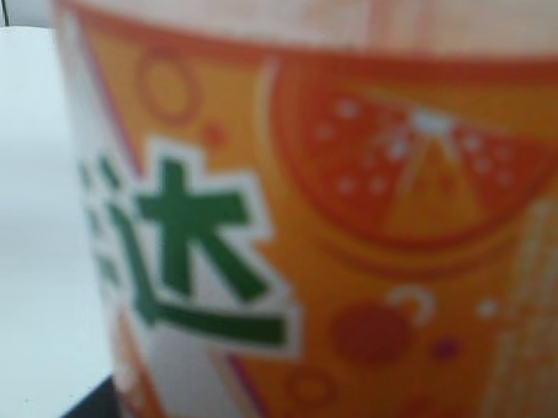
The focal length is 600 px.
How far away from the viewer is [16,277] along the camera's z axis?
0.862 feet

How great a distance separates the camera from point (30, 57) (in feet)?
1.731

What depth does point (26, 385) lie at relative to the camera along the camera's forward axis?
21.1 centimetres

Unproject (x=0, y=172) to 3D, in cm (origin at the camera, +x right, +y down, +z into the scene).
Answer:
(-15.2, -2.0, 34.4)

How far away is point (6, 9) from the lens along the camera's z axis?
2.082 ft

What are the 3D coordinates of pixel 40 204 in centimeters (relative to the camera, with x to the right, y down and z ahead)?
(-12.1, -0.2, 31.6)

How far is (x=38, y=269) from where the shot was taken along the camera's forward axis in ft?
0.881

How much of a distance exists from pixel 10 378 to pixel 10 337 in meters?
0.021

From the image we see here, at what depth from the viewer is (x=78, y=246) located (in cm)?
28.4

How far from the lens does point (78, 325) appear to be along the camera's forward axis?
0.781 feet

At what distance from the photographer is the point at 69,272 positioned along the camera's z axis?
0.268 meters

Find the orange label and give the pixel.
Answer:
[375,248]
